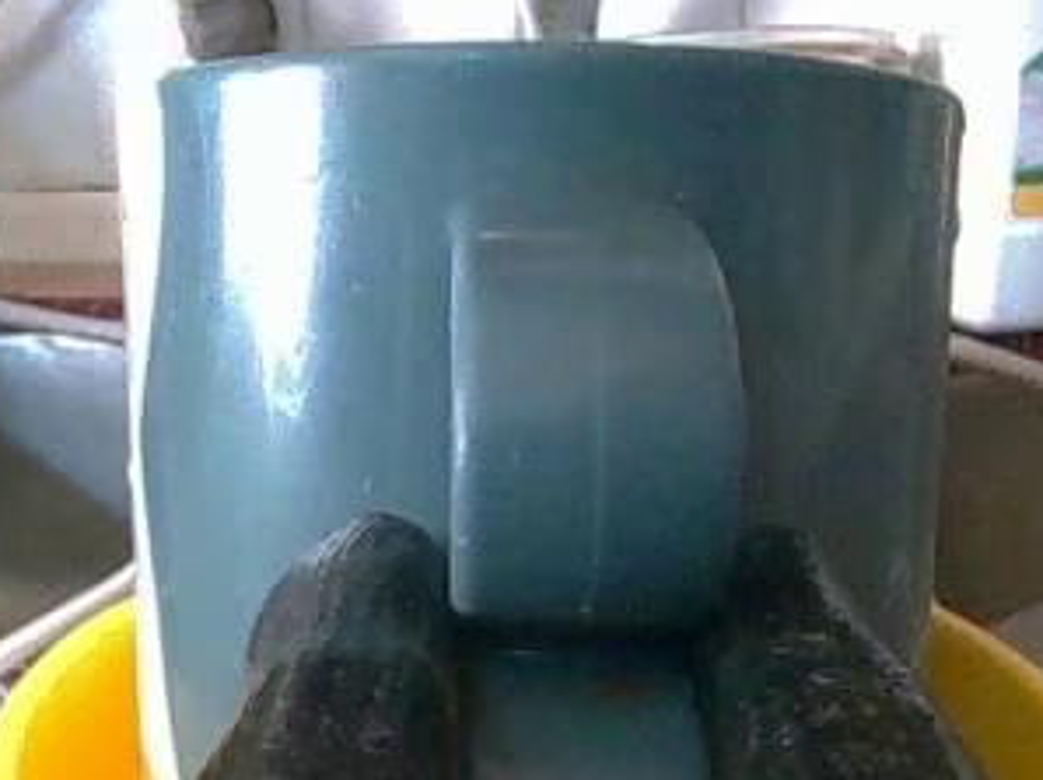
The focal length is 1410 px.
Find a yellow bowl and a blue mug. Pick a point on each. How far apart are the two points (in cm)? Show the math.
Yellow bowl: at (1020, 743), depth ≈ 14.7 cm
Blue mug: at (547, 424), depth ≈ 8.0 cm
Gap across the image ≈ 6.2 cm
Depth gap = 14.7 - 8.0 = 6.7 cm
Distance = √(gap across the image² + depth gap²) = √(6.2² + 6.7²) = 9.1 cm
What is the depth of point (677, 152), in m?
0.103
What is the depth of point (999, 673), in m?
0.151
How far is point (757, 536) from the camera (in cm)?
9.5
